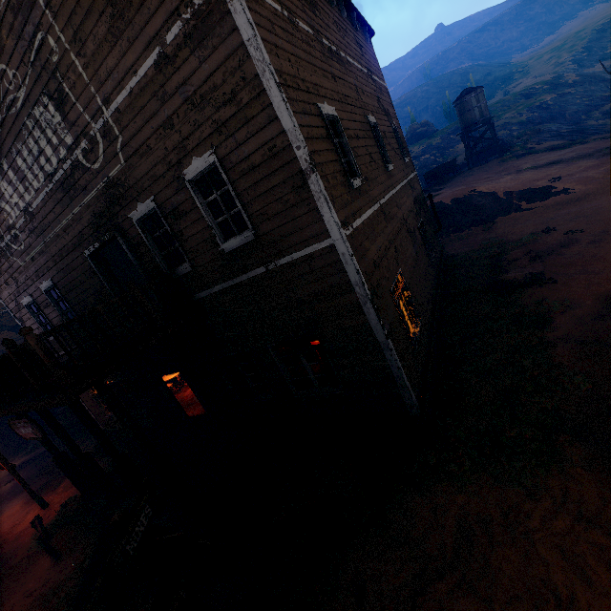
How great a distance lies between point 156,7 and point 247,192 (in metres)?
3.02

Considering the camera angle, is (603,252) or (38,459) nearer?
(603,252)

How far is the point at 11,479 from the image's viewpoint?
16.6 meters

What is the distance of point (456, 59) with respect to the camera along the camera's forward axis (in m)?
77.8

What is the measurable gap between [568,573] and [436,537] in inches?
67.2

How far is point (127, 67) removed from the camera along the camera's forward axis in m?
5.45

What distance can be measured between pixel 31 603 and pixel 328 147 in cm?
1325

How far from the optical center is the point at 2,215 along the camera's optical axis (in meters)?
9.27

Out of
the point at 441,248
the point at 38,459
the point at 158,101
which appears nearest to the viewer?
the point at 158,101

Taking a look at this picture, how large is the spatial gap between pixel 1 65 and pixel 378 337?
991 centimetres

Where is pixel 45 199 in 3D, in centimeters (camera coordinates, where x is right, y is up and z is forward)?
(-687, 281, 806)

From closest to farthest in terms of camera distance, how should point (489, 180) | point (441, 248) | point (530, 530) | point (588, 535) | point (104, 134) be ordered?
1. point (588, 535)
2. point (530, 530)
3. point (104, 134)
4. point (441, 248)
5. point (489, 180)

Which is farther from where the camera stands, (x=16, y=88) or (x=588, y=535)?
(x=16, y=88)

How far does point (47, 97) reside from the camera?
21.4 ft

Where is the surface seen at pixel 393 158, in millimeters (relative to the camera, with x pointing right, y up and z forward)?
(3205, 5352, 11086)

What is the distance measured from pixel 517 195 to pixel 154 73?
20789mm

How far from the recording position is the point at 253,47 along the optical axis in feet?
14.7

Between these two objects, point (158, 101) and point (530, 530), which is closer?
point (530, 530)

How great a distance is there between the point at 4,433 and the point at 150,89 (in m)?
27.6

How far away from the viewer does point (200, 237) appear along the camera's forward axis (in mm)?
6531

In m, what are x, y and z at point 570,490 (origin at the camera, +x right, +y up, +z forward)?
(4.22, -2.95, 4.87)

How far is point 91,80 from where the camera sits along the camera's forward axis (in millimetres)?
5895

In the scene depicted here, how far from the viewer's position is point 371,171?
8094 mm
